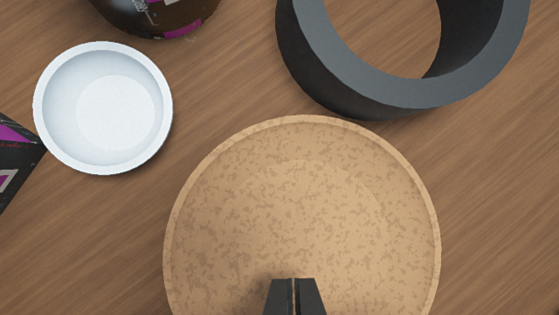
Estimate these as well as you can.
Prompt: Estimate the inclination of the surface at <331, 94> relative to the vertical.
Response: 0 deg

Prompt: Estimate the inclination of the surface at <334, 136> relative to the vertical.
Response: 53 deg

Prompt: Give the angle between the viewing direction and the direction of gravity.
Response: 7 deg

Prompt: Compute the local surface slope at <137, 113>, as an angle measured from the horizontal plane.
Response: 0 deg

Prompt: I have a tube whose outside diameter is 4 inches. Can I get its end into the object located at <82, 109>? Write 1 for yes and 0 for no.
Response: 0

